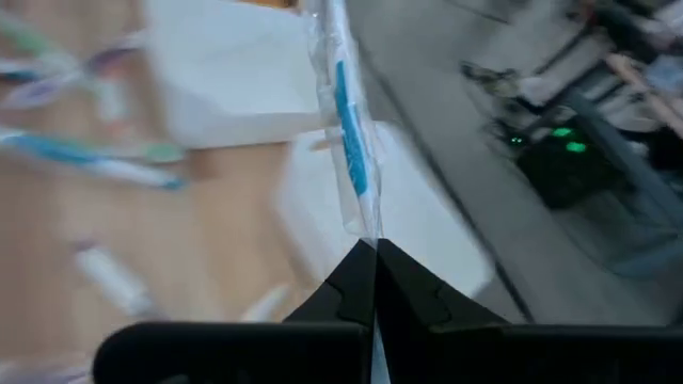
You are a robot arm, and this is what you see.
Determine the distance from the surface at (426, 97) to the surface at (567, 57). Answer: Around 1.4m
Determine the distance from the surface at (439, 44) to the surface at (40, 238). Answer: Around 3.5m
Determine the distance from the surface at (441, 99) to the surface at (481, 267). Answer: Around 2.6m
